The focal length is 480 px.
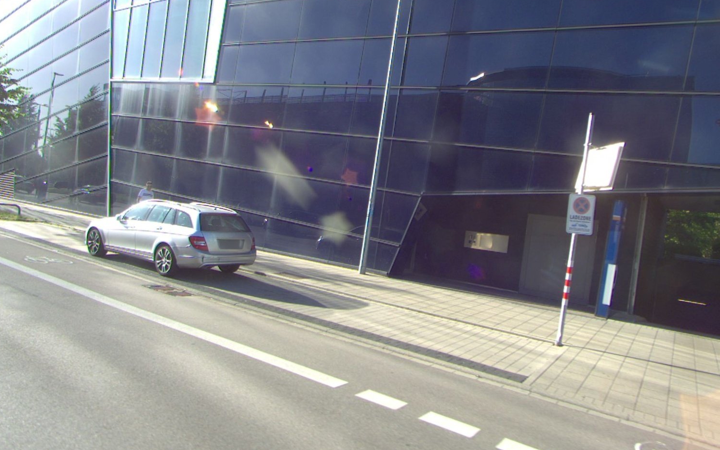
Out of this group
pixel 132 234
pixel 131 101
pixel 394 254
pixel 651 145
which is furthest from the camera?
pixel 131 101

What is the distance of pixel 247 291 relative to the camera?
9.05 metres

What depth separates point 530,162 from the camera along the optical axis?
1075 centimetres

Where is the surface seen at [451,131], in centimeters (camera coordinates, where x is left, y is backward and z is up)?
(-232, -1193, 227)

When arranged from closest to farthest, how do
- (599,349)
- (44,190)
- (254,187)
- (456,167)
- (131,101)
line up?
(599,349), (456,167), (254,187), (131,101), (44,190)

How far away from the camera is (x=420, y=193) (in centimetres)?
1234

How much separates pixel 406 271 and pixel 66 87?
19.8 m

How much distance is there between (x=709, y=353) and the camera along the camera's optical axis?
7.44 metres

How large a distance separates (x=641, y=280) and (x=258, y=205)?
12.2 m

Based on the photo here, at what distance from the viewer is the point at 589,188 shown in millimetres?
7470

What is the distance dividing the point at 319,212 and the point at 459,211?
4.14m

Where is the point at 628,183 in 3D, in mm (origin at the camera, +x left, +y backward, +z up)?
(-5537, -9473, 830)

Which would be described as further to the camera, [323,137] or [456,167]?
[323,137]

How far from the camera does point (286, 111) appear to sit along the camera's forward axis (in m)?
15.4

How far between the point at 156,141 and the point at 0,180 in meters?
14.9

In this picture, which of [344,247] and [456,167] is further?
[344,247]

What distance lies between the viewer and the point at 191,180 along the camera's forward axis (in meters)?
17.9

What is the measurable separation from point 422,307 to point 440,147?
15.3ft

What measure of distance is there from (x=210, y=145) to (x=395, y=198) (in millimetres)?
8046

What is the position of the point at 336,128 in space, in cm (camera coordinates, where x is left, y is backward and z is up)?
(69, -1410, 272)

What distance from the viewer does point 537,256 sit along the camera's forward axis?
12.4 meters

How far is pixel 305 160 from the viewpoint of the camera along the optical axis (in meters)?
14.8
